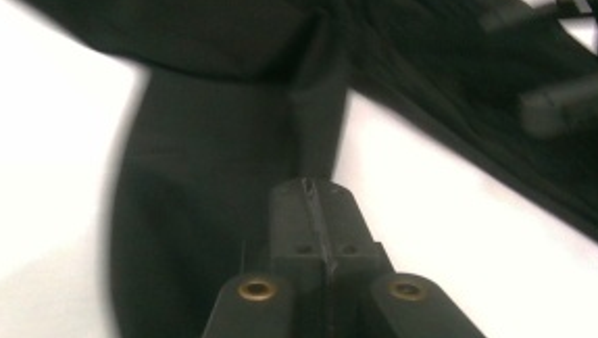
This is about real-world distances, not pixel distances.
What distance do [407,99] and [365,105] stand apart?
26 mm

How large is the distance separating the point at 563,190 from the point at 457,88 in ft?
0.295

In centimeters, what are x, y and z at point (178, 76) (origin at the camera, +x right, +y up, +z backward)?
(-6.3, 4.8, -23.3)

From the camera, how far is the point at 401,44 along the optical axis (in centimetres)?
31.3

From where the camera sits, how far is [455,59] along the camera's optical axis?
0.329 m

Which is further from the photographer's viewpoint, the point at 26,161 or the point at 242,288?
the point at 26,161

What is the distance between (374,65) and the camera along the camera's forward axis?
0.918ft

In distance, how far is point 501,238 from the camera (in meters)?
0.243

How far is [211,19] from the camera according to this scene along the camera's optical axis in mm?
251

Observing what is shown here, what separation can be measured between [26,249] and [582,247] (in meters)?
0.276

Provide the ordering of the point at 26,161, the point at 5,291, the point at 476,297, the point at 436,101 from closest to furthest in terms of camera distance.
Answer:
the point at 5,291 < the point at 26,161 < the point at 476,297 < the point at 436,101

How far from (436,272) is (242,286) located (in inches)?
6.38

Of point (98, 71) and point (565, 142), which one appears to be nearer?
point (98, 71)

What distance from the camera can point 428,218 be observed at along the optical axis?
0.234 m

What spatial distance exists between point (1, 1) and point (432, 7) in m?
0.291

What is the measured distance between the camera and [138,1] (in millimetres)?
238

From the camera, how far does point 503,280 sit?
0.226m

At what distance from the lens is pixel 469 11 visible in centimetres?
37.5

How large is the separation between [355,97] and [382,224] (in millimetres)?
85

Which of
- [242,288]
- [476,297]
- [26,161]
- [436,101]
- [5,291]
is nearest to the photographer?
[242,288]

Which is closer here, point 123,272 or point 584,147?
point 123,272

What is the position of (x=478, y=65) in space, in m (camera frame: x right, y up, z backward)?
(0.126, 0.073, -0.334)

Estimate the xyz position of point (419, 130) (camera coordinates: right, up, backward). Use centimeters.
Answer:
(7.0, 2.2, -27.3)
